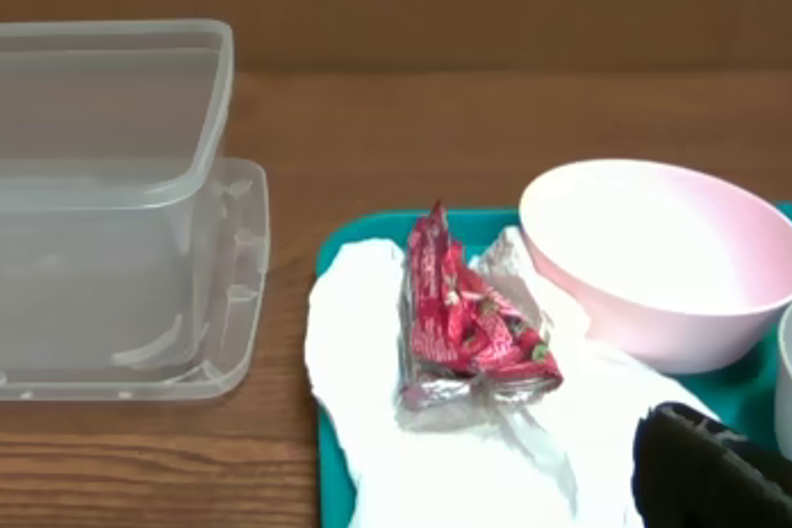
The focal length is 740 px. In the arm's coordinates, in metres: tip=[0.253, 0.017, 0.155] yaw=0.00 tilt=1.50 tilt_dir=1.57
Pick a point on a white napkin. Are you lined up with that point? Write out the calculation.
White napkin: at (499, 497)
Going straight down, the gripper lands: below the picture
Error right in the picture ≈ 0.073 m
Error up in the picture ≈ 0.099 m
Picture right, in the arm's axes = (cos(yaw), sin(yaw)) = (cos(0.00), sin(0.00)) = (1.000, 0.000)
Picture up, in the arm's axes = (-sin(yaw), cos(yaw)) = (0.000, 1.000)
Move = error right × picture right + error up × picture up = 0.073 × (1.000, 0.000) + 0.099 × (0.000, 1.000) = (0.073, 0.099) m
Goal = tip + move = (0.253, 0.017) + (0.073, 0.099) = (0.326, 0.116) m
Length of the move = √(0.073² + 0.099²) = 0.123 m
Lined up (within 0.02 m)? 0.123 ≥ 0.02, so no
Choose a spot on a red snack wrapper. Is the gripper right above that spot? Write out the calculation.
Red snack wrapper: at (474, 349)
Going straight down, the gripper lands: below the picture
Error right in the picture ≈ 0.075 m
Error up in the picture ≈ 0.159 m
Picture right, in the arm's axes = (cos(yaw), sin(yaw)) = (cos(0.00), sin(0.00)) = (1.000, 0.000)
Picture up, in the arm's axes = (-sin(yaw), cos(yaw)) = (0.000, 1.000)
Move = error right × picture right + error up × picture up = 0.075 × (1.000, 0.000) + 0.159 × (0.000, 1.000) = (0.075, 0.159) m
Goal = tip + move = (0.253, 0.017) + (0.075, 0.159) = (0.328, 0.176) m
Length of the move = √(0.075² + 0.159²) = 0.176 m
Lined up (within 0.02 m)? 0.176 ≥ 0.02, so no
